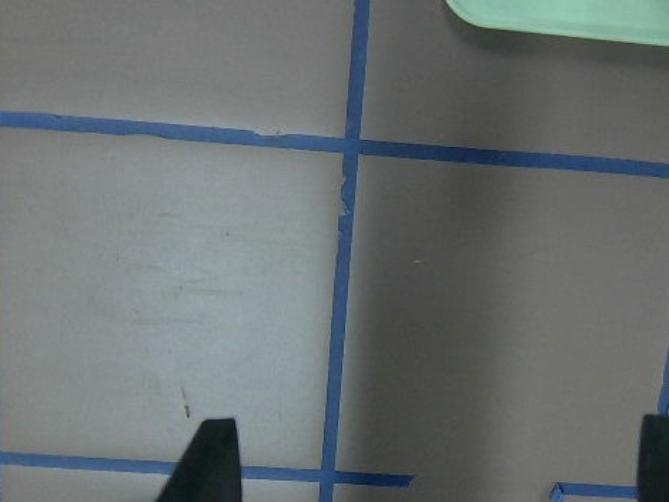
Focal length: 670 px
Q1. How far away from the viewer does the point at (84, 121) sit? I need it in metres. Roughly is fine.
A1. Approximately 0.45m.

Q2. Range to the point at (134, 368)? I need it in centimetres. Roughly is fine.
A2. Approximately 48cm.

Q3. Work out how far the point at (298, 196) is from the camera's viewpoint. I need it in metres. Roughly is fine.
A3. Approximately 0.45m.

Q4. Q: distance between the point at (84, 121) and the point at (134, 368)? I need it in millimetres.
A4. Approximately 170mm.

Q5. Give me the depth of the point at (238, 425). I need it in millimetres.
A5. Approximately 484mm.

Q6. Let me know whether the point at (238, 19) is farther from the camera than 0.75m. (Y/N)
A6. N.

